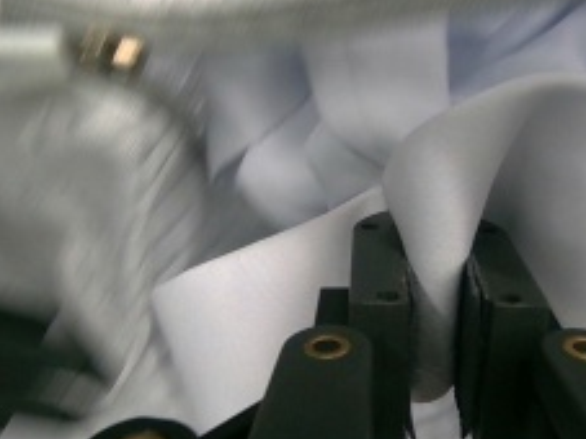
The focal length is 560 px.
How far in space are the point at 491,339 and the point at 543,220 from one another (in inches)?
1.11

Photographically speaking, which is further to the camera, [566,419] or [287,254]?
[287,254]

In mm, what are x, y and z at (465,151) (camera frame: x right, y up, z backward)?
(27, 11, -85)

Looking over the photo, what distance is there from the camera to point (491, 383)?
70 millimetres

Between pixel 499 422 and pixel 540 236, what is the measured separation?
0.108 ft

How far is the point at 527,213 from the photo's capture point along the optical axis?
8.9 centimetres

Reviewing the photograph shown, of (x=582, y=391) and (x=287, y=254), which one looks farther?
(x=287, y=254)

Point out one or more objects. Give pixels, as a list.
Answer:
- small metal slider (107, 52)

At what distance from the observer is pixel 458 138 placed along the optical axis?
8.5cm

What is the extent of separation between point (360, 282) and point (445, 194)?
0.021m

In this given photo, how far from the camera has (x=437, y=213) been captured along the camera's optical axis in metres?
0.087

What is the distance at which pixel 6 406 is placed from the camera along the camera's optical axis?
4.82 inches

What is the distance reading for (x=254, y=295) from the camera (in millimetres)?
105

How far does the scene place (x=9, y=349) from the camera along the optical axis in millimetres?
117

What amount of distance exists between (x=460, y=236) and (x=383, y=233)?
14 millimetres

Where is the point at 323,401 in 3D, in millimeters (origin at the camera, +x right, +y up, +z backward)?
(3, -19, -59)

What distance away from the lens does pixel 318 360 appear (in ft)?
0.215
